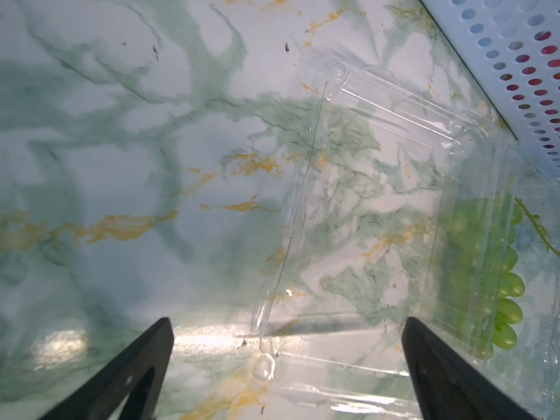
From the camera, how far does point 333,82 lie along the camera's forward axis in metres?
0.151

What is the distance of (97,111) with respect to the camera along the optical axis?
0.328ft

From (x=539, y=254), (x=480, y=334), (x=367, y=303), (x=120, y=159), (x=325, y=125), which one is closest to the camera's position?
(x=120, y=159)

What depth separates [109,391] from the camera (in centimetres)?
7.0

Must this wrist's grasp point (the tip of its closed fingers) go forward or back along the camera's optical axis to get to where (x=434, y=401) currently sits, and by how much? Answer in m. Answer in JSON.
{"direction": "back", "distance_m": 0.018}

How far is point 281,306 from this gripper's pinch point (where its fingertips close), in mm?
51

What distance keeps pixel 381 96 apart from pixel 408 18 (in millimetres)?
68

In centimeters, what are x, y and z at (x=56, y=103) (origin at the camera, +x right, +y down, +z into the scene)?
(-9.0, -4.0, 9.4)

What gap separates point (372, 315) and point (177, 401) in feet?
0.450

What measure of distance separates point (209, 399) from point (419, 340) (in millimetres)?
113

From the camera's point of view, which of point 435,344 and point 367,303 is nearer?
point 435,344

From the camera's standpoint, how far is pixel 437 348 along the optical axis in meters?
0.075

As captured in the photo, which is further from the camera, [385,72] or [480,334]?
[480,334]

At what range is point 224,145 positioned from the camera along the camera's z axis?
4.90 inches

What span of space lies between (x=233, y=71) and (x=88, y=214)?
3.70 inches

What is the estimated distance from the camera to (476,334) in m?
0.203

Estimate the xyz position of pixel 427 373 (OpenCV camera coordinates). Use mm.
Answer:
(49, 50, 80)

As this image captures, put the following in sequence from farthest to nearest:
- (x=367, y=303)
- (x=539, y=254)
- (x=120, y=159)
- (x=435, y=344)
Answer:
(x=539, y=254)
(x=367, y=303)
(x=120, y=159)
(x=435, y=344)

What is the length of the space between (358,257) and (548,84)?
220 mm

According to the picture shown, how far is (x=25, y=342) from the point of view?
0.098 meters

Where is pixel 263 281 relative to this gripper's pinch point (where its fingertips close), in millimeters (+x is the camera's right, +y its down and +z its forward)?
(-11, -6, 43)

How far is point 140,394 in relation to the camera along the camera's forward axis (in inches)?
3.40

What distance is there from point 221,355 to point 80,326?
6.7cm

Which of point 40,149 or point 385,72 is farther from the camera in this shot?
point 385,72

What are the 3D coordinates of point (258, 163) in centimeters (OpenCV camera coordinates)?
(-1.2, -2.5, 13.4)

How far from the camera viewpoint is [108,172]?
10.4 cm

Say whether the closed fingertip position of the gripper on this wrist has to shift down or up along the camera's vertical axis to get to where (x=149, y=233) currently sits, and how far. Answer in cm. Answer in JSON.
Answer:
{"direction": "up", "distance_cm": 3.5}
